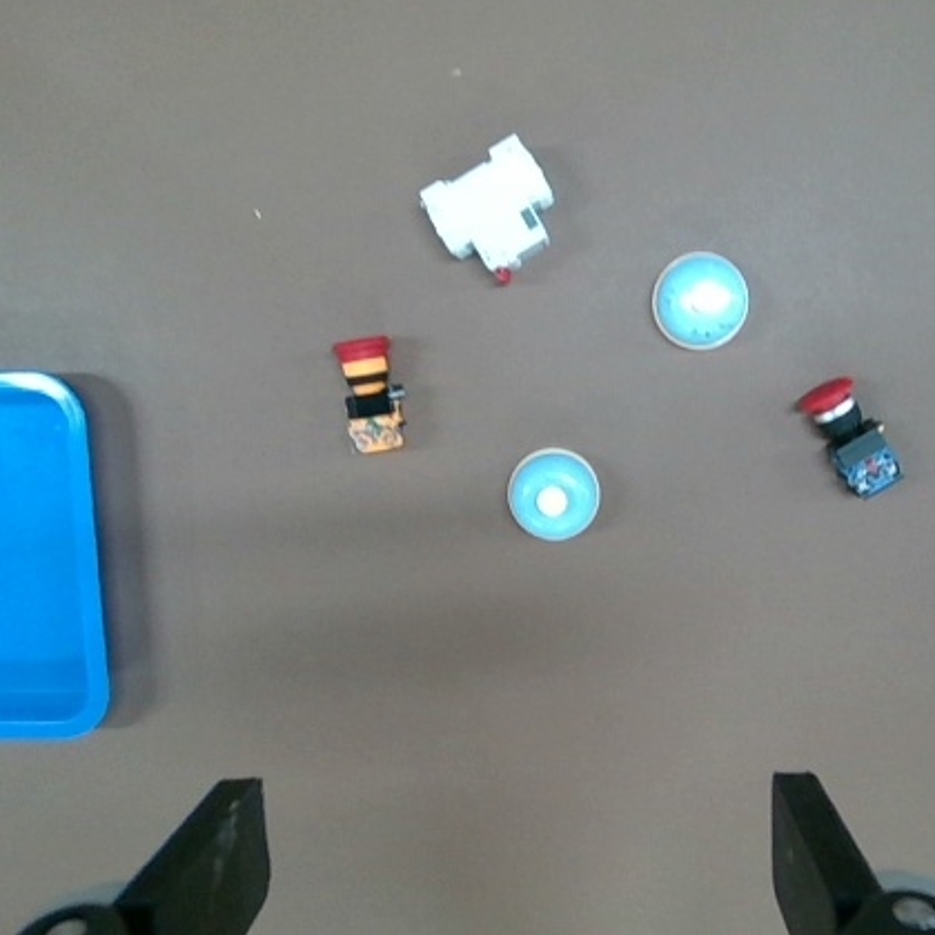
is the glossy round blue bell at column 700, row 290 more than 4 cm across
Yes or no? yes
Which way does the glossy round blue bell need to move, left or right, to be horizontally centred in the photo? left
